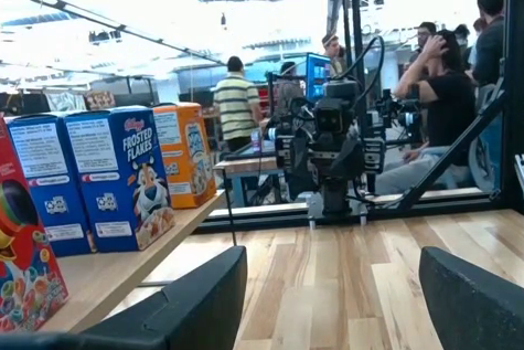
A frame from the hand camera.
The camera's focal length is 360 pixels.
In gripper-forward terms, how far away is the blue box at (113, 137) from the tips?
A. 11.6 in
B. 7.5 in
B. 7.5 in
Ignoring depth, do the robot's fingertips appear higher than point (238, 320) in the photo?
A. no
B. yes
B. yes
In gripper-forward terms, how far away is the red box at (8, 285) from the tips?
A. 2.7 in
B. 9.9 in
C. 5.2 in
A. 2.7 in
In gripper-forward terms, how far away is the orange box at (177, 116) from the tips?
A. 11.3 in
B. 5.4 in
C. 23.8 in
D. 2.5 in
A. 11.3 in
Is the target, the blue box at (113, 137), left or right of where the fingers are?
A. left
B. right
A. left
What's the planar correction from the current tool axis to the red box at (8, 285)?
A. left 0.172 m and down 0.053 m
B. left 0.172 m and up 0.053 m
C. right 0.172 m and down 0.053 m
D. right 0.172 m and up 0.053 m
A. left 0.172 m and down 0.053 m
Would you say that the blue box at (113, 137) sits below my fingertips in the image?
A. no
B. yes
A. no
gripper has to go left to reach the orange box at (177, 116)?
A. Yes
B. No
A. Yes
